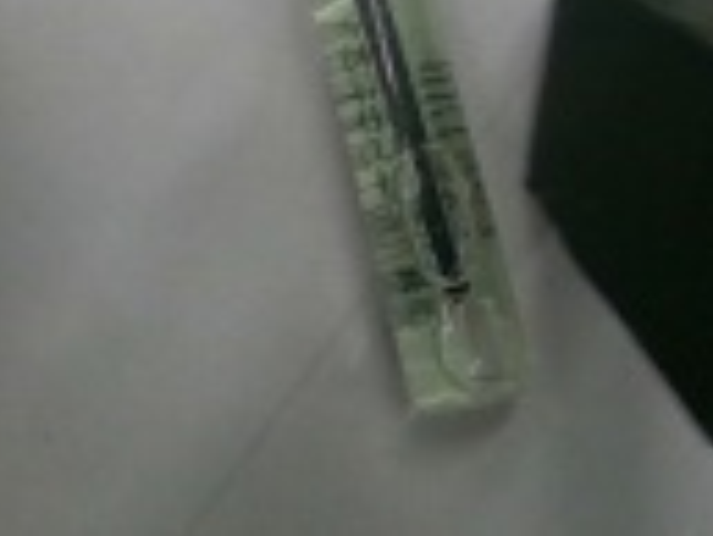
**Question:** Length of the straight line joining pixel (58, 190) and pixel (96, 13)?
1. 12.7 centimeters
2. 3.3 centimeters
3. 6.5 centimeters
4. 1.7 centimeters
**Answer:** 4.

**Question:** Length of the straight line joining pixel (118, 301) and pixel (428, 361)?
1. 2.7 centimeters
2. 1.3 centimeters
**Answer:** 1.

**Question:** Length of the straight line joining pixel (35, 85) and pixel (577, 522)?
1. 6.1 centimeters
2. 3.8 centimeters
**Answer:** 1.

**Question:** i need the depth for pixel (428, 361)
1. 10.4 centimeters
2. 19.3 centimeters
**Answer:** 1.

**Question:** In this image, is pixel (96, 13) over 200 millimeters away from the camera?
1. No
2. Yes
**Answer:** 1.

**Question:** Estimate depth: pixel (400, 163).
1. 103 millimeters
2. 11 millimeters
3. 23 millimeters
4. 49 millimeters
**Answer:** 1.

